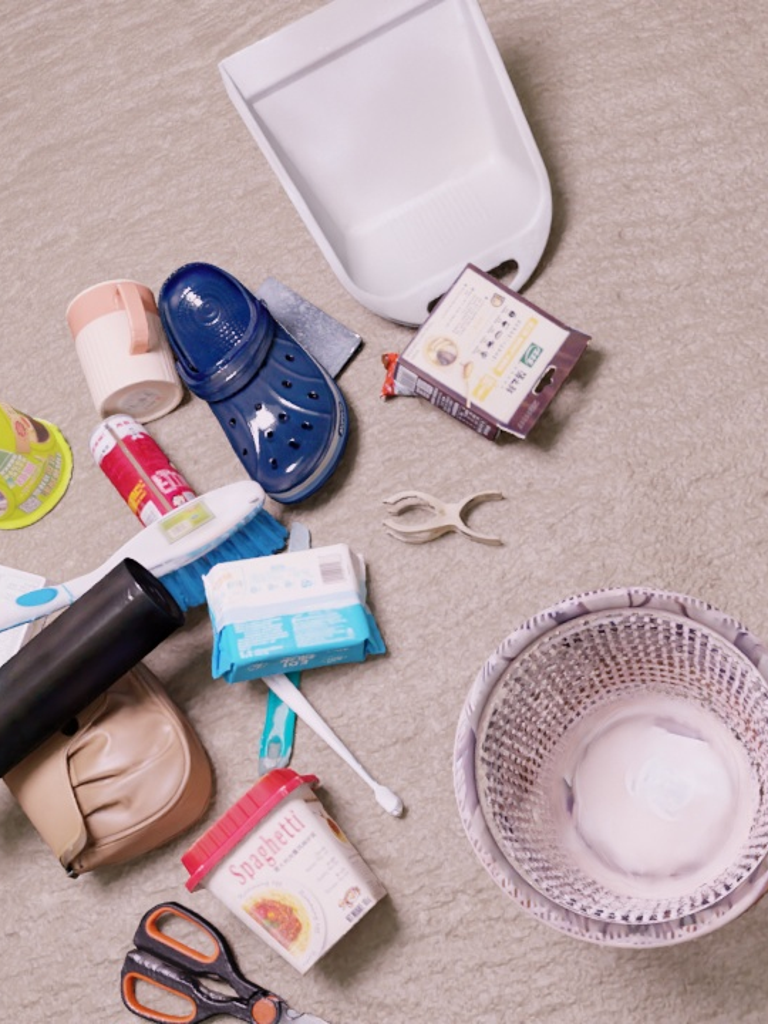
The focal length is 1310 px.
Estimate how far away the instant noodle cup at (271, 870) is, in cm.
98.6
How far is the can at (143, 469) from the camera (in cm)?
114.8
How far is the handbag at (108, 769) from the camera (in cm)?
105.7
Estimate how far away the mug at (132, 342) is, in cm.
116.8
